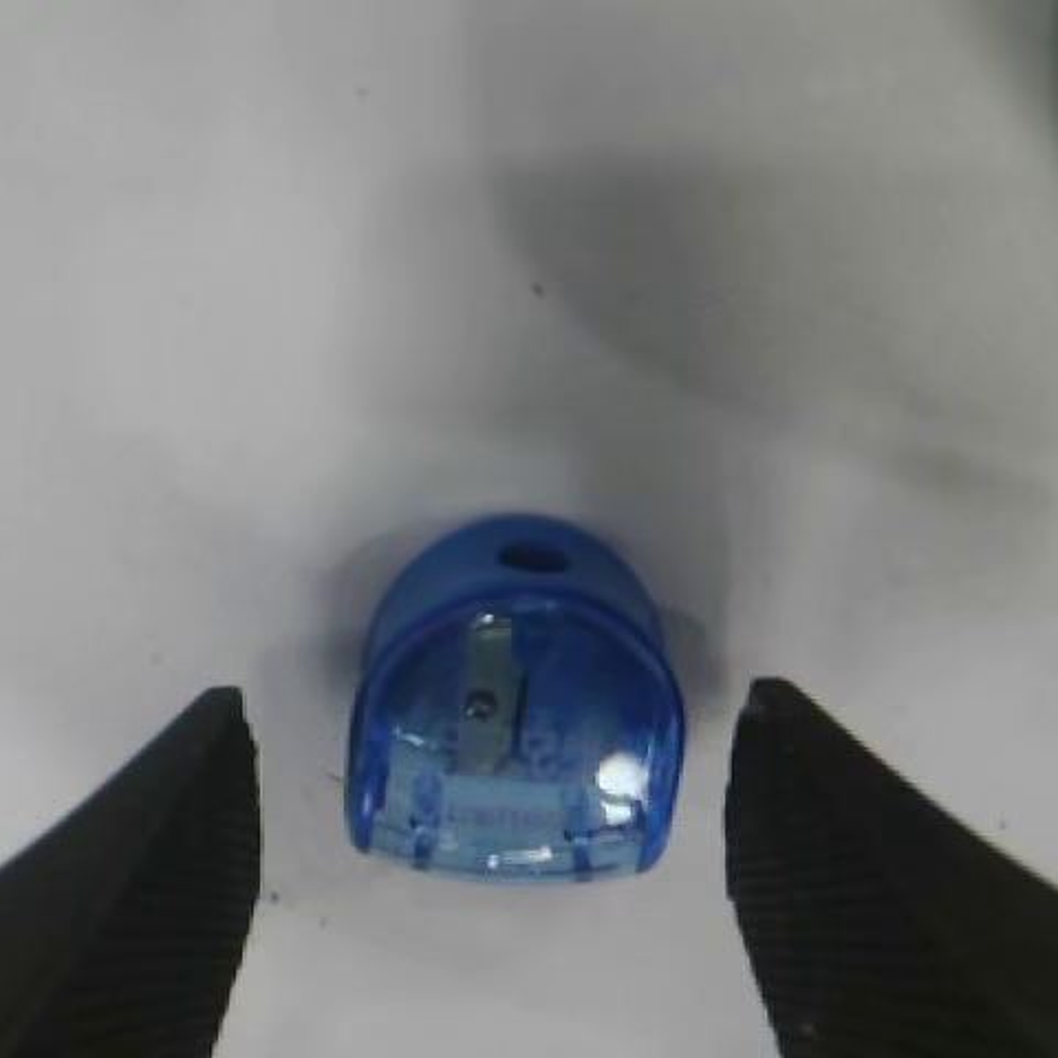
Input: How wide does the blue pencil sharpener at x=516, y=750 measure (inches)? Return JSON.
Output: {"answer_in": 1.4}
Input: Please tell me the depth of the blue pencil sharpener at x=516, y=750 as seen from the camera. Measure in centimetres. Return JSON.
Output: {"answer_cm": 11.8}
